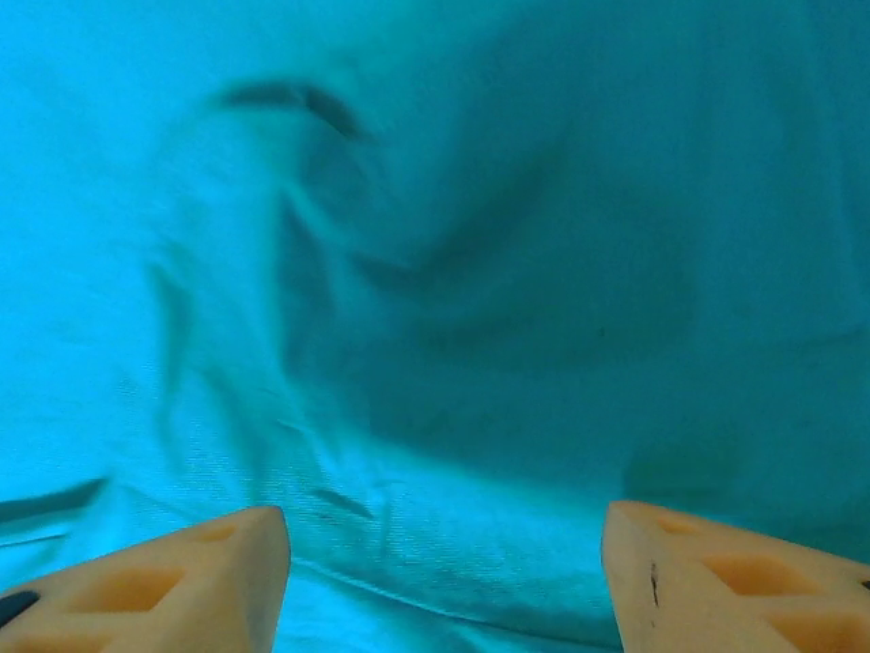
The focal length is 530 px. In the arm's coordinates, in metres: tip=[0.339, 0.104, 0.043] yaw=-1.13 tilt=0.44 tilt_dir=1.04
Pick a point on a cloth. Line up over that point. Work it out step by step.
Cloth: pixel (439, 279)
Spot straight below the gripper: (473, 477)
Error right in the image ≈ -0.007 m
Error up in the image ≈ 0.044 m
Image right, in the arm's axes = (cos(yaw), sin(yaw)) = (cos(-1.13), sin(-1.13)) = (0.427, -0.904)
Image up, in the arm's axes = (-sin(yaw), cos(yaw)) = (0.904, 0.427)
Move = error right × image right + error up × image up = -0.007 × (0.427, -0.904) + 0.044 × (0.904, 0.427) = (0.037, 0.025) m
New position = tip + move = (0.339, 0.104) + (0.037, 0.025) = (0.376, 0.129) m
Length of the move = √(0.037² + 0.025²) = 0.045 m
Already lined up (within 0.02 m)? 0.045 ≥ 0.02, so no
